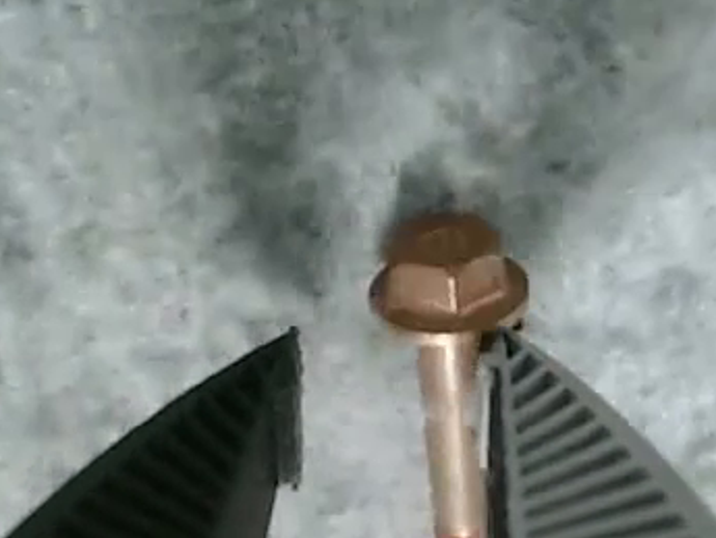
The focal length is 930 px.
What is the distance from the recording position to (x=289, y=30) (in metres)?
0.11

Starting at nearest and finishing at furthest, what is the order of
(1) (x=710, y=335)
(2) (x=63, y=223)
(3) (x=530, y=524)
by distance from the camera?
(3) (x=530, y=524), (2) (x=63, y=223), (1) (x=710, y=335)

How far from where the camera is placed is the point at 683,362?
0.14 m

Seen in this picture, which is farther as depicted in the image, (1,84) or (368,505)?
(368,505)

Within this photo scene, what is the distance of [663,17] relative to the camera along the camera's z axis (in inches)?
4.70

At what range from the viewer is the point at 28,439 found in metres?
0.13

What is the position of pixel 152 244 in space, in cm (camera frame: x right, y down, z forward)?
(-2.6, -0.3, 12.0)

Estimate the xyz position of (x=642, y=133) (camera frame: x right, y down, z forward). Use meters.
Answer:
(0.038, -0.018, 0.126)

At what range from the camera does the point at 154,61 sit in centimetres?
10.9

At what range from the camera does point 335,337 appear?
13.1 centimetres

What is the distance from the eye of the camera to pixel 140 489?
0.10 m

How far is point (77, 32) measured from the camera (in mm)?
106

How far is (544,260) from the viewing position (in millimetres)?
132

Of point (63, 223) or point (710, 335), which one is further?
point (710, 335)

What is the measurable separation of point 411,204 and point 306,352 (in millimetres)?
26

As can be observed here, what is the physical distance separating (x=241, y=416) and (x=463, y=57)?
5.2 centimetres

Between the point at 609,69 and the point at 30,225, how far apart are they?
7.6 cm

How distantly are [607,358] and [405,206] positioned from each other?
0.04 m

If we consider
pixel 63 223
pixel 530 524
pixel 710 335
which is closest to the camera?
pixel 530 524

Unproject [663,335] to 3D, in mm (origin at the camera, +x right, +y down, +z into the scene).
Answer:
(45, 10, 141)

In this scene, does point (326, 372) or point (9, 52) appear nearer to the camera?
point (9, 52)

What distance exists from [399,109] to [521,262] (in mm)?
29
